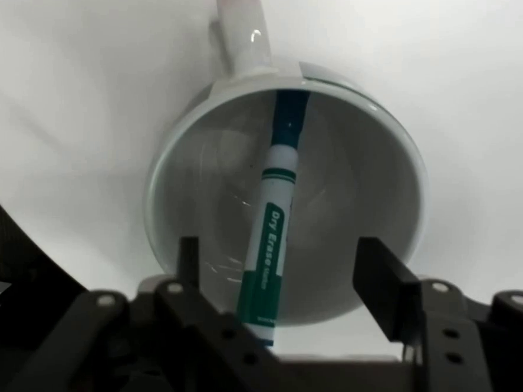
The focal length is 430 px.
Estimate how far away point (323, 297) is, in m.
0.22
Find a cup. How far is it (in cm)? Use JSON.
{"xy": [417, 176], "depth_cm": 16.7}
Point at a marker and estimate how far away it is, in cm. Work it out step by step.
Location: (270, 241)
Opposite edges: (255, 214), (288, 219)
Apparent span = √((288 - 255)² + (219 - 214)²) = 33 px
Actual span ≈ 1.6 cm
Depth = focal length · actual span / apparent span = 430 · 1.6 / 33 = 20.8 cm
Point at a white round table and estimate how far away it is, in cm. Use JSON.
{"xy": [52, 160], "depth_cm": 29.1}
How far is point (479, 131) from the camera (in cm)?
25.1
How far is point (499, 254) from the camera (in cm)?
28.6
